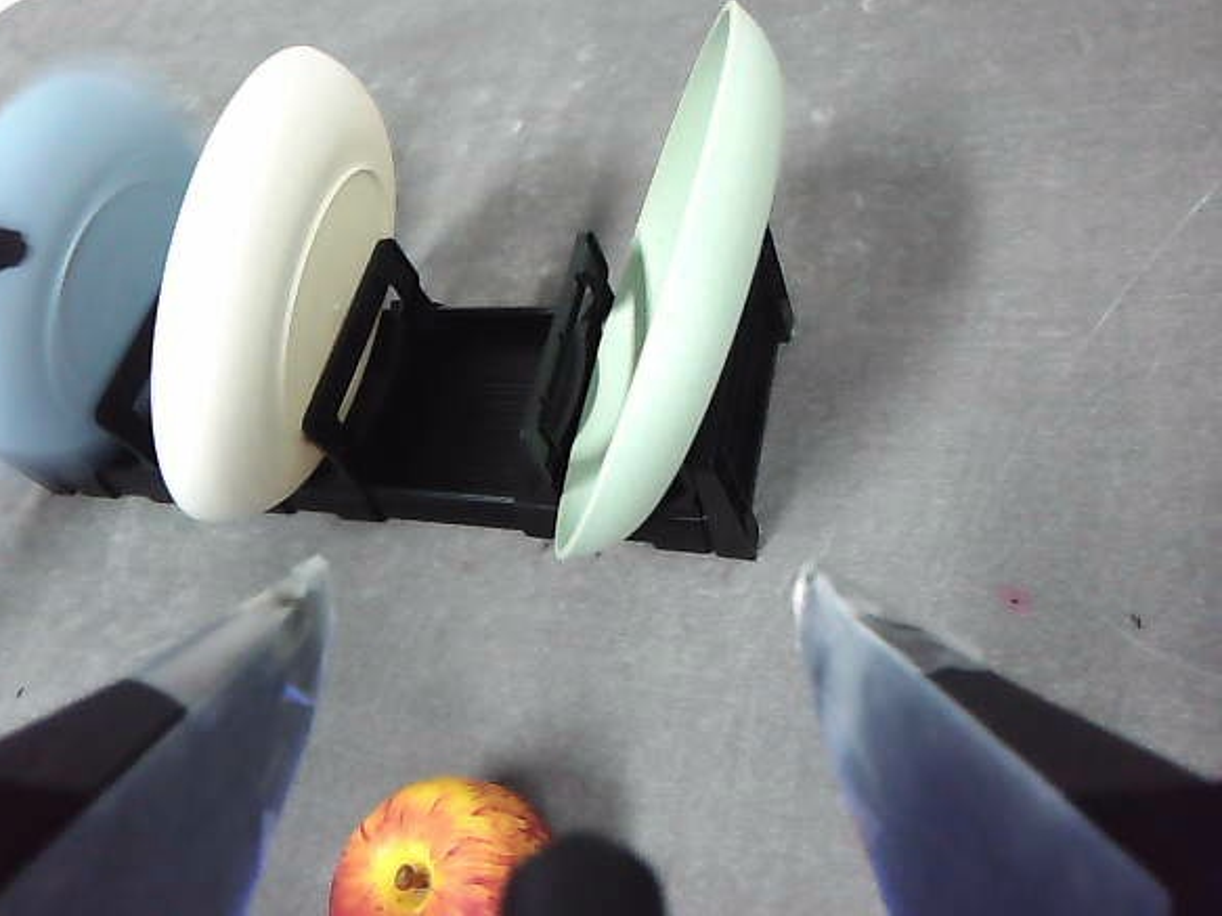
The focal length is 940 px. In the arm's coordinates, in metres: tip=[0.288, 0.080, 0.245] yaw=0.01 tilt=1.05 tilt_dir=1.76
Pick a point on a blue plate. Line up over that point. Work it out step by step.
Blue plate: at (82, 166)
Spot straight below the gripper: (775, 904)
Error right in the picture ≈ -0.229 m
Error up in the picture ≈ 0.258 m
Picture right, in the arm's axes = (cos(yaw), sin(yaw)) = (cos(0.01), sin(0.01)) = (1.000, 0.010)
Picture up, in the arm's axes = (-sin(yaw), cos(yaw)) = (-0.010, 1.000)
Move = error right · picture right + error up · picture up = -0.229 · (1.000, 0.010) + 0.258 · (-0.010, 1.000) = (-0.232, 0.256) m
New position = tip + move = (0.288, 0.080) + (-0.232, 0.256) = (0.056, 0.336) m
Distance to move = √((-0.232)² + 0.256²) = 0.345 m
Lined up before moving (within 0.02 m)? 0.345 ≥ 0.02, so no
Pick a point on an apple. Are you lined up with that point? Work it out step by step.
Apple: at (437, 852)
Spot straight below the gripper: (775, 904)
Error right in the picture ≈ -0.094 m
Error up in the picture ≈ 0.009 m
Picture right, in the arm's axes = (cos(yaw), sin(yaw)) = (cos(0.01), sin(0.01)) = (1.000, 0.010)
Picture up, in the arm's axes = (-sin(yaw), cos(yaw)) = (-0.010, 1.000)
Move = error right · picture right + error up · picture up = -0.094 · (1.000, 0.010) + 0.009 · (-0.010, 1.000) = (-0.094, 0.008) m
New position = tip + move = (0.288, 0.080) + (-0.094, 0.008) = (0.194, 0.088) m
Distance to move = √((-0.094)² + 0.008²) = 0.094 m
Lined up (within 0.02 m)? 0.094 ≥ 0.02, so no
